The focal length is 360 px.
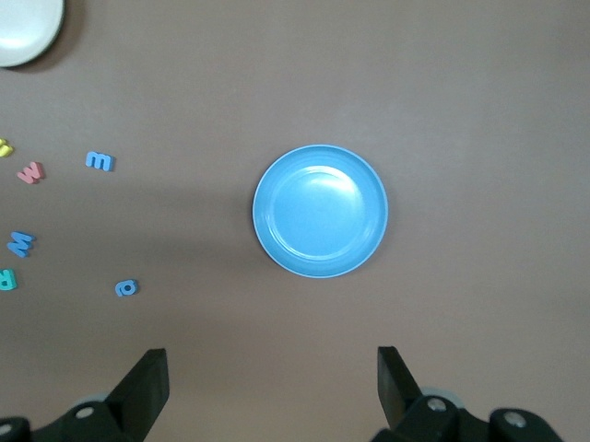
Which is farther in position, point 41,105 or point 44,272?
point 44,272

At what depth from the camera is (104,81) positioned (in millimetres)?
530

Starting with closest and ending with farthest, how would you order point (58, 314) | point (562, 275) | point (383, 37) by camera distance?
point (383, 37), point (562, 275), point (58, 314)

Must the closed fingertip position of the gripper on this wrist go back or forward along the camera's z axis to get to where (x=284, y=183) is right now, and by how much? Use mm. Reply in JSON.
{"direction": "forward", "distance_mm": 371}

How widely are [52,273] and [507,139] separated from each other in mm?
740

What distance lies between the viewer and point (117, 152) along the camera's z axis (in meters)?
0.545

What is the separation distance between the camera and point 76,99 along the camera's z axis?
0.535 m

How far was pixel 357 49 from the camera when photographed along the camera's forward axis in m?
0.511

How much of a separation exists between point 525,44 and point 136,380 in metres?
0.618

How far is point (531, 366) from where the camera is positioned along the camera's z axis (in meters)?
0.569

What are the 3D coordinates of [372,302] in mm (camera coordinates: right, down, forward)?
(120, 126, 563)

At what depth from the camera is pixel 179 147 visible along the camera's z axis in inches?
21.27

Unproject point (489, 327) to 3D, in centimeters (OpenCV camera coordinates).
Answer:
(30.6, 16.7, 56.2)

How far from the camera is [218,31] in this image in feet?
1.689

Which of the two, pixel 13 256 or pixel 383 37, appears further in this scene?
pixel 13 256

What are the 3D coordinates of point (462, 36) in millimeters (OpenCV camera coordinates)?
(235, -265, 503)

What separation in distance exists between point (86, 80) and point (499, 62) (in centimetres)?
60.7

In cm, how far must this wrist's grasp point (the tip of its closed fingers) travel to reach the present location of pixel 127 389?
6.6

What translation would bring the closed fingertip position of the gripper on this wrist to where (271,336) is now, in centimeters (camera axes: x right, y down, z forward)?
(-3.0, 12.5, 41.3)

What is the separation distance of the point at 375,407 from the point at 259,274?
294 millimetres

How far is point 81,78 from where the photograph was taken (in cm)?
53.1

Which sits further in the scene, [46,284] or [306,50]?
[46,284]

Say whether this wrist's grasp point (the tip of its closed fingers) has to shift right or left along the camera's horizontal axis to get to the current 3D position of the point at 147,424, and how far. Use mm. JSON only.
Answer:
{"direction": "left", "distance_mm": 43}

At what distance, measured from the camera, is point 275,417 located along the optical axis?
0.595 metres

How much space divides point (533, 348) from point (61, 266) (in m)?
0.771

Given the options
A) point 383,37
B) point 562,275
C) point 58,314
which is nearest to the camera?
point 383,37

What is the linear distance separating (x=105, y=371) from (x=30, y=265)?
21.3 cm
